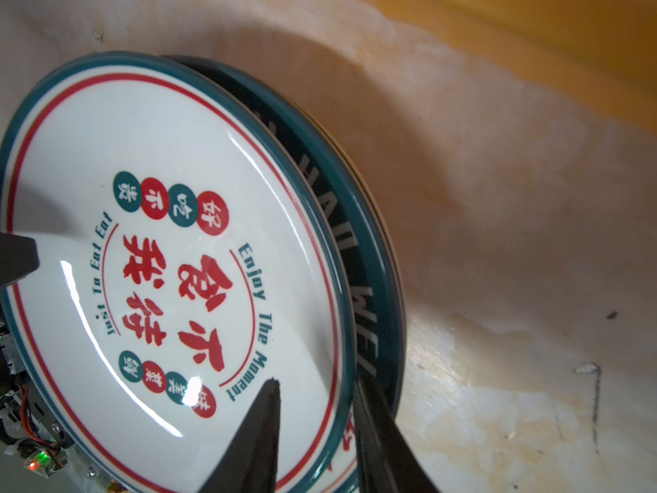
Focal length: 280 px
Of the surface at column 250, row 332 and the surface at column 548, row 160, nearest the camera position is the surface at column 548, row 160.
Of the surface at column 44, row 242 and the surface at column 508, row 122, nearest the camera position is the surface at column 508, row 122.
Seen from the camera, the surface at column 534, row 96 lies at a depth of nine centimetres.
The surface at column 473, row 107 has a depth from the camera of nine centimetres.
Seen from the camera, the surface at column 313, row 151 lies at a depth of nine centimetres.
